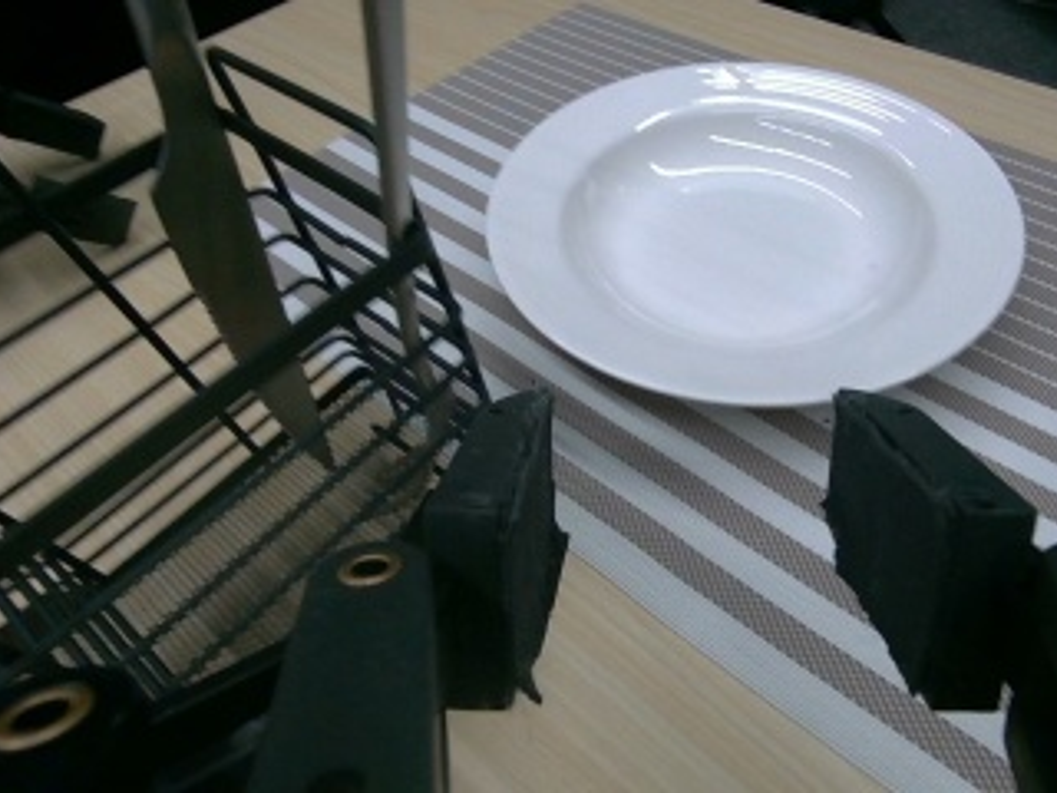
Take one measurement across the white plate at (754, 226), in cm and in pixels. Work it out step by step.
Physical size ≈ 20.4 cm
Edges: (487, 234), (1022, 234)
Size in the image = 1022 - 487 = 535 px
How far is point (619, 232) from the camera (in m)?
0.319
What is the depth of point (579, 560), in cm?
23.7
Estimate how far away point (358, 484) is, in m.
0.257
